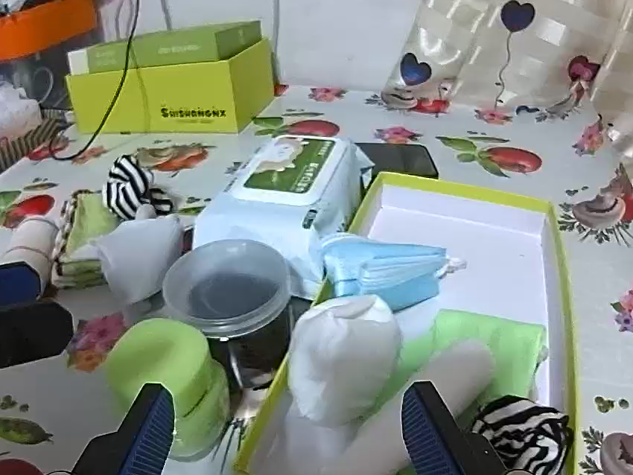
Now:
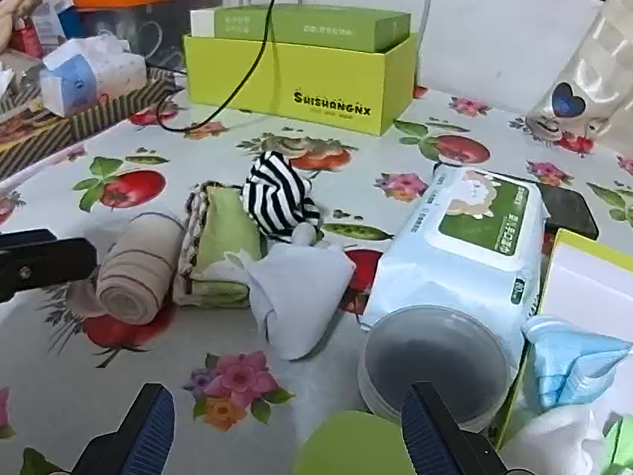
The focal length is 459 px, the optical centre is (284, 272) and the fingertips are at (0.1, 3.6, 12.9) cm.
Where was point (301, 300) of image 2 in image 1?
[134, 257]
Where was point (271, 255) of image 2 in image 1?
[115, 231]
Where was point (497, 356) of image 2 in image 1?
[283, 268]
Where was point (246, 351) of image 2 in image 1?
[109, 312]
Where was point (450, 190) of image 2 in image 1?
[262, 155]
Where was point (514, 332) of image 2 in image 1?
[310, 252]
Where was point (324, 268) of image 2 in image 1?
[154, 232]
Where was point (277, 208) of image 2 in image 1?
[126, 198]
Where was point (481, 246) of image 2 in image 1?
[279, 191]
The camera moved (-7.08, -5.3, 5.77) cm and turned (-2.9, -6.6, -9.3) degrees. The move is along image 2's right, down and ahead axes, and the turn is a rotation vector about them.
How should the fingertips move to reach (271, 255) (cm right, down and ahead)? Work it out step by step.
Same point in image 1: (115, 231)
Lens distortion: too large to triangulate
Estimated depth: about 26.7 cm
Right of the camera = (x - centre x) * depth / focal length = (271 - 284) * 26.7 / 459 = -0.8 cm
Down from the camera = (y - centre y) * depth / focal length = (255 - 272) * 26.7 / 459 = -1.0 cm
From the fingertips = (right, down, depth) - fingertips = (-0.8, -1.0, 26.7) - (0.1, 3.6, 12.9) = (-0.9, -4.6, 13.8) cm
Between the fingers? no
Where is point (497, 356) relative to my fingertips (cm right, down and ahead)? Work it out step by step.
Same point in image 1: (283, 268)
Lens distortion: too large to triangulate
Estimated depth: about 19.4 cm
Right of the camera: about 9.9 cm
Down from the camera: about 3.9 cm
From the fingertips = (right, down, depth) - fingertips = (9.9, 3.9, 19.4) - (0.1, 3.6, 12.9) = (9.8, 0.3, 6.5) cm
Between the fingers? no
